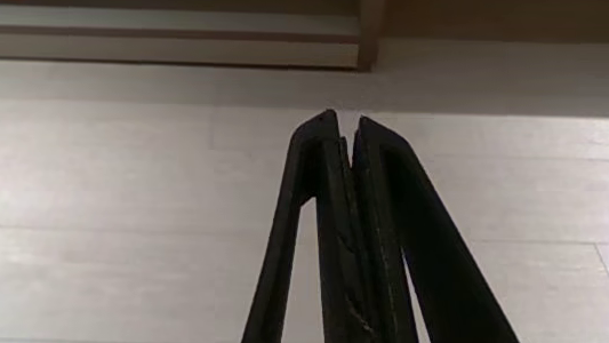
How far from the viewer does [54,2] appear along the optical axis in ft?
4.531

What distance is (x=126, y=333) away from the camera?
0.902 metres

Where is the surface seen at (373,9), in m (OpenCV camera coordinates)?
(0.124, -0.291, 1.322)

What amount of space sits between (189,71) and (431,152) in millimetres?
471

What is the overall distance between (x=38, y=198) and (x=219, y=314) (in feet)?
1.148

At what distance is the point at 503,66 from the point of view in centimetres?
143.0

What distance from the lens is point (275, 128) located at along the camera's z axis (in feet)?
4.056

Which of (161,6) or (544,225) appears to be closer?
(544,225)

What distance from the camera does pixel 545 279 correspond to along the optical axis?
3.318 ft

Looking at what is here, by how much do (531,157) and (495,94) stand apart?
18.4 cm

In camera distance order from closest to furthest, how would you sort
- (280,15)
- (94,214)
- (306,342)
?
(306,342) → (94,214) → (280,15)

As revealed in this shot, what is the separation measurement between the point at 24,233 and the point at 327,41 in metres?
0.637

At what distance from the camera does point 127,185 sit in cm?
110.9

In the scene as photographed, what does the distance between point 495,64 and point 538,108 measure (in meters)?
0.148

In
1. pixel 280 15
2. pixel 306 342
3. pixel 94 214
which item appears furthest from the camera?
pixel 280 15

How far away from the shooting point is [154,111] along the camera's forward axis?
4.127 feet

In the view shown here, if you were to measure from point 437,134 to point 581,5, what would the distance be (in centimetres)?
62.5

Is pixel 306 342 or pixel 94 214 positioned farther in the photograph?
pixel 94 214

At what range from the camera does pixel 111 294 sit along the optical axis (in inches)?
37.23

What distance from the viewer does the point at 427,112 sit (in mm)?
1302

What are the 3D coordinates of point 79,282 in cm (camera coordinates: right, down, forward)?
(-29.3, 14.5, 96.0)

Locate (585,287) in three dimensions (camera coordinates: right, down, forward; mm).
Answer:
(382, 157, 1005)

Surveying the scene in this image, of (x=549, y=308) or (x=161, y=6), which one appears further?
(x=161, y=6)
